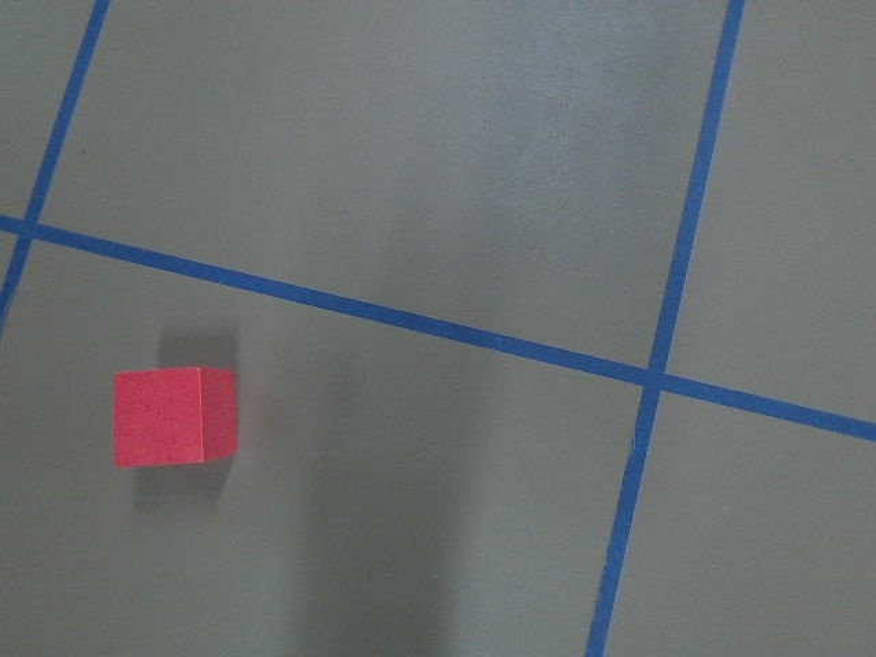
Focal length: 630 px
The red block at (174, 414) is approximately 2.5 inches in width.
